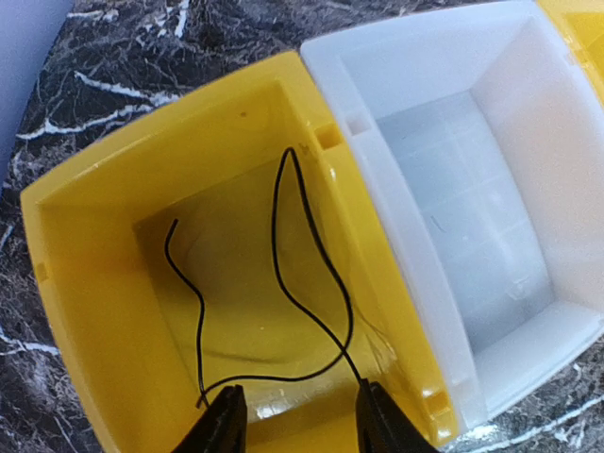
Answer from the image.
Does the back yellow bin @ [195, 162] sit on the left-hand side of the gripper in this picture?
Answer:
yep
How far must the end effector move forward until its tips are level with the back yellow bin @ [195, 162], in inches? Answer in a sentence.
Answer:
That'd be 2.7 inches.
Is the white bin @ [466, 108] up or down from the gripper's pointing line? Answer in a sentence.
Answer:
It's up in the gripper's frame.
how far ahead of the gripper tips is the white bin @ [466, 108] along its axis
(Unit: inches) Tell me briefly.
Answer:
Roughly 4.8 inches ahead of the tips.
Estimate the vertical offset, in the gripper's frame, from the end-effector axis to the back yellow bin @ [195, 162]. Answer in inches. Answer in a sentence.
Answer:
It's 2.3 inches up.
